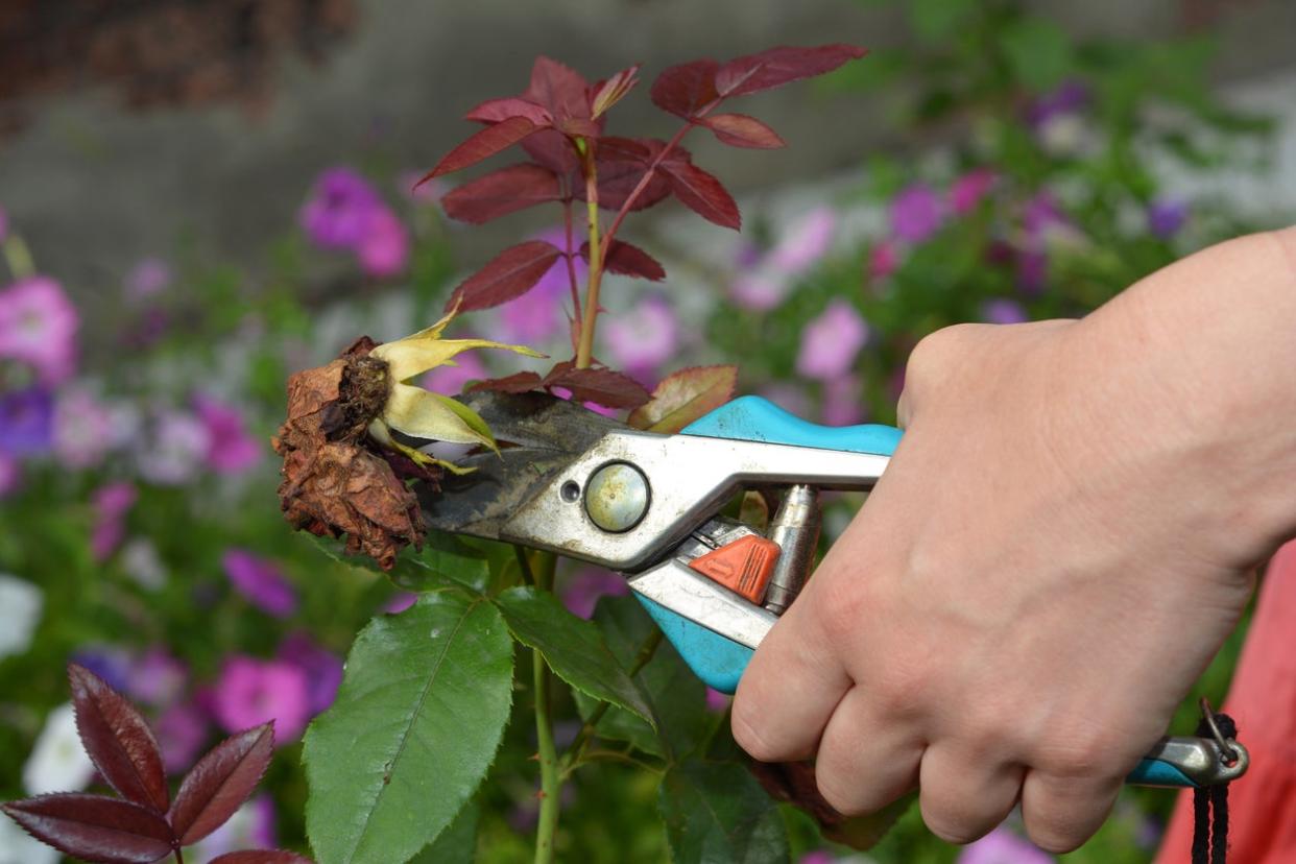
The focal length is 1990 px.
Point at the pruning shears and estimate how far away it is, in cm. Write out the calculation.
Pixel: (691, 534)
Edges: (464, 398), (1242, 747)
Size in the image = √((1242 - 464)² + (747 - 398)²) = 853 px
Real size ≈ 18.5 cm
Distance = focal length × real size / size in the image = 1990 × 18.5 / 853 = 43.2 cm
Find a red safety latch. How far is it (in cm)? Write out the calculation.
Pixel: (740, 565)
Edges: (690, 567), (777, 558)
Size in the image = √((777 - 690)² + (567 - 558)²) = 87 px
Real size ≈ 1.9 cm
Distance = focal length × real size / size in the image = 1990 × 1.9 / 87 = 43.5 cm
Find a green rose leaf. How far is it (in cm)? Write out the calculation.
Pixel: (571, 648)
Edges: (506, 591), (656, 723)
Size in the image = √((656 - 506)² + (723 - 591)²) = 200 px
Real size ≈ 4.0 cm
Distance = focal length × real size / size in the image = 1990 × 4.0 / 200 = 39.8 cm
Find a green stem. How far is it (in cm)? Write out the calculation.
Pixel: (594, 263)
Edges: (586, 366), (591, 144)
Size in the image = √((591 - 586)² + (366 - 144)²) = 222 px
Real size ≈ 4.8 cm
Distance = focal length × real size / size in the image = 1990 × 4.8 / 222 = 43.0 cm
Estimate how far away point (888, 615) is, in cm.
39.5
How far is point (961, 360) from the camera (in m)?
0.409
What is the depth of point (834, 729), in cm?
41.7
